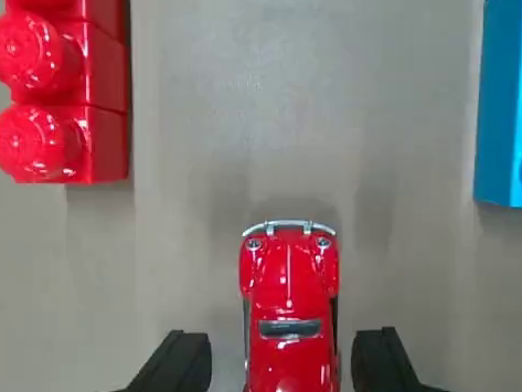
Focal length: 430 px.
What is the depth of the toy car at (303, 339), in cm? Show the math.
Real span ≈ 4.0 cm
Edges: (244, 339), (337, 339)
Span in pixels = 337 - 244 = 93 px
Depth = focal length * real span / span in pixels = 430 * 4.0 / 93 = 18.5 cm
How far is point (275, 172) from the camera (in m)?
0.205
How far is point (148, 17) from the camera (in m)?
0.194
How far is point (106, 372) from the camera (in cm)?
21.2
